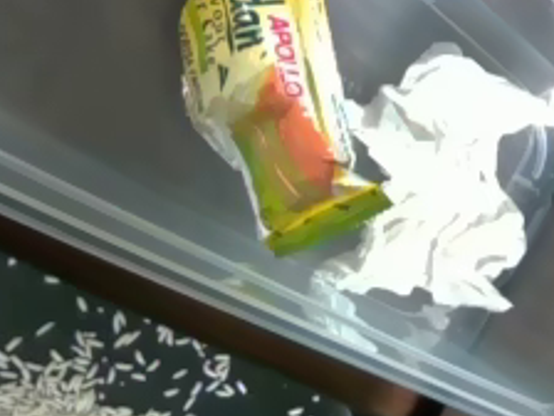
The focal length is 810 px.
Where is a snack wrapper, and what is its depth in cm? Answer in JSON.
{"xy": [260, 85], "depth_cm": 26.9}
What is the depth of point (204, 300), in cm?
29.0
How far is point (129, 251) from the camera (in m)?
0.273
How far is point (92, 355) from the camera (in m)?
0.293
